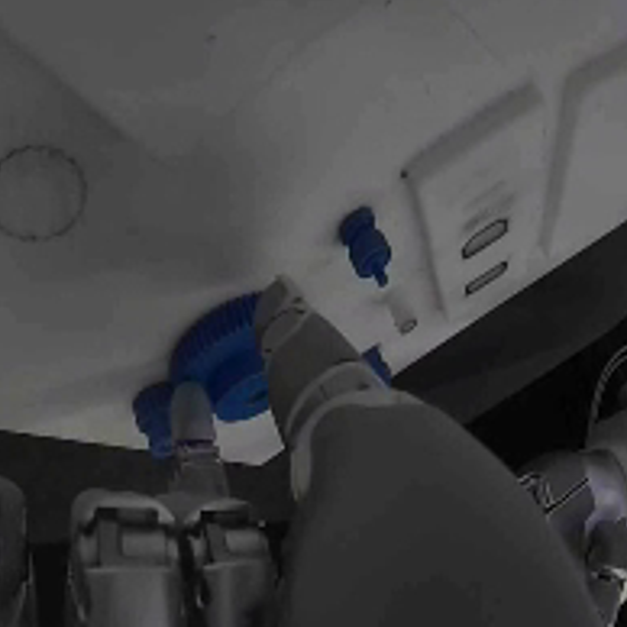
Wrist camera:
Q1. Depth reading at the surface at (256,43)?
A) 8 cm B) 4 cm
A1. A

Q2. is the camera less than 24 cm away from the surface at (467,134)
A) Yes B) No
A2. A

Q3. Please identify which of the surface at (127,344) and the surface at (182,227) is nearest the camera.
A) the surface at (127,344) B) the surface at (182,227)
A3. B

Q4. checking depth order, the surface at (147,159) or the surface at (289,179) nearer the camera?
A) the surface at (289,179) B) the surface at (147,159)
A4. B

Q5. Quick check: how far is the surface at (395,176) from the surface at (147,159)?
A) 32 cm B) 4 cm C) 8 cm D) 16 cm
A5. C

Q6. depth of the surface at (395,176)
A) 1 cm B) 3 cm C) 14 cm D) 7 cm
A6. C

